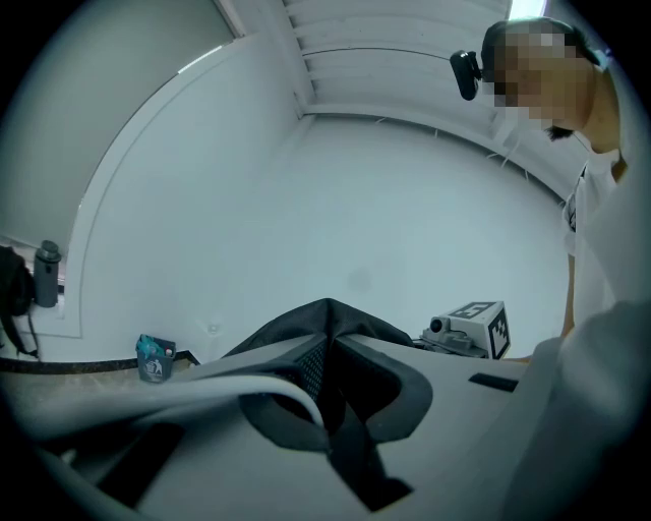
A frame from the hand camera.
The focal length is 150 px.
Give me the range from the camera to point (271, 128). 1043 millimetres.
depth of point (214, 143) 701 millimetres.
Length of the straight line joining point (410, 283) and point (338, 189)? 845 millimetres.
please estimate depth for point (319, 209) 1099 millimetres.
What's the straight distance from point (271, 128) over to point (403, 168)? 1174 millimetres.
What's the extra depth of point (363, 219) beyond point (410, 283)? 148 millimetres.
